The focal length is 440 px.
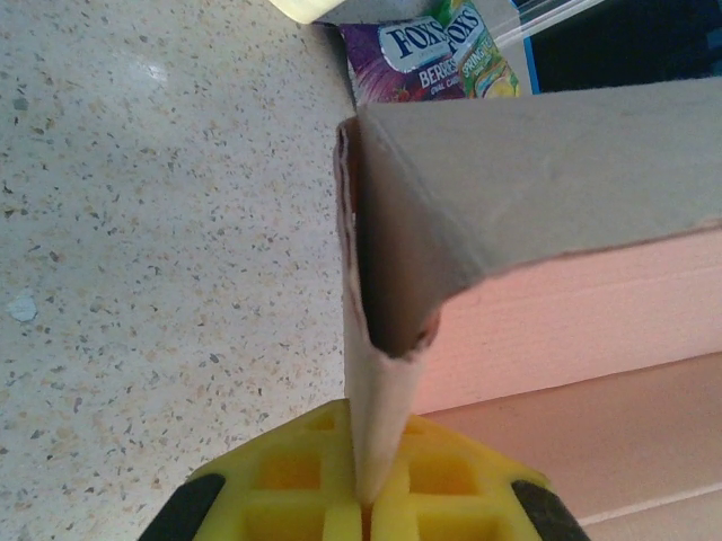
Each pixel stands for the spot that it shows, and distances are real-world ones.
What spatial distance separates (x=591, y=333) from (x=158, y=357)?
156 mm

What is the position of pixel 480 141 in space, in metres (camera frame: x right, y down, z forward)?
(0.017, -0.018, 0.062)

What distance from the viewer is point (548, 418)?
0.131 m

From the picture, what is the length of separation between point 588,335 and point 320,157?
0.190 m

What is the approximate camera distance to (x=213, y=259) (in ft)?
0.657

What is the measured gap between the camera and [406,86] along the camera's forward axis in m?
0.299

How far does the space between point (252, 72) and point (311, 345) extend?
15.1cm

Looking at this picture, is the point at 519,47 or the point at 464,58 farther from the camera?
the point at 519,47

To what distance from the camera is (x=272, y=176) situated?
0.775 feet

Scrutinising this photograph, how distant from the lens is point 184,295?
18.7cm

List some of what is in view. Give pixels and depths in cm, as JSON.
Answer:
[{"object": "paper box", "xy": [542, 169], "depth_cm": 5.7}]

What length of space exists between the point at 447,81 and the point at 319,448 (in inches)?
12.18

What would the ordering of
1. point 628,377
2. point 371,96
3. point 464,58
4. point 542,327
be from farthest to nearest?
point 464,58, point 371,96, point 628,377, point 542,327

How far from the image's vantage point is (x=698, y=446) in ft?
0.414

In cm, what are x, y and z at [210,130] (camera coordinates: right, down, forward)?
(-7.2, -6.7, 21.0)

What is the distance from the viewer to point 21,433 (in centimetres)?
13.8

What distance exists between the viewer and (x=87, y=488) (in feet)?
0.488

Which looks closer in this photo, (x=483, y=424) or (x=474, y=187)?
(x=474, y=187)
